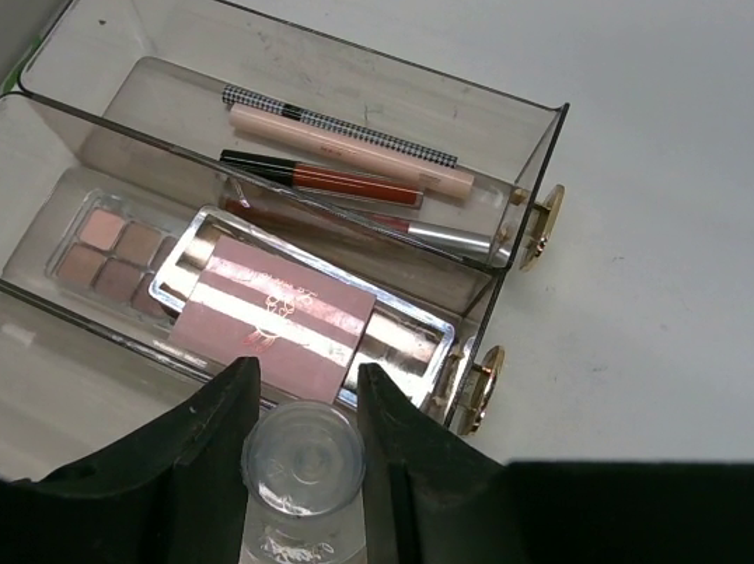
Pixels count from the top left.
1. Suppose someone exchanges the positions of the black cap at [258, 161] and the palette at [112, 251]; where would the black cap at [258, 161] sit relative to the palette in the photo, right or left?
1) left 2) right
1)
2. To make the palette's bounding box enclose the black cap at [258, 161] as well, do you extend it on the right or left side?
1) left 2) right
2)
